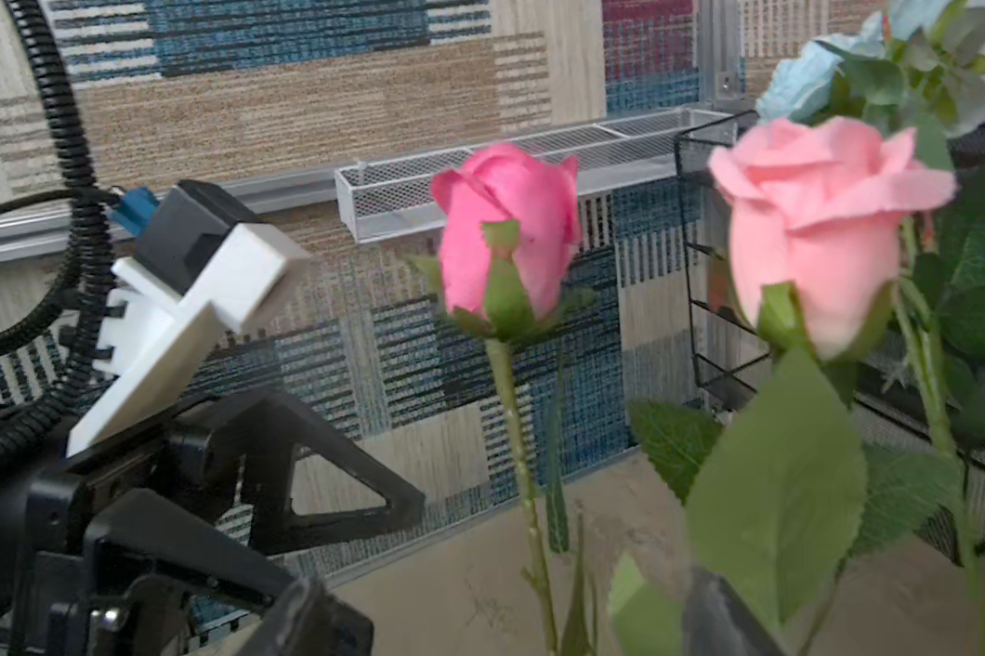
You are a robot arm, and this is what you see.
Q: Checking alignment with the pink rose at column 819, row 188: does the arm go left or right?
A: For the pink rose at column 819, row 188, it's right.
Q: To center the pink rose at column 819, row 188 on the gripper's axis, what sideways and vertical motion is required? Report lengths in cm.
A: It's 7.5cm to the right and 3.5cm up.
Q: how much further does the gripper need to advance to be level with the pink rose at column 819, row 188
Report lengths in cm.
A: The pink rose at column 819, row 188 is 7.6cm ahead.
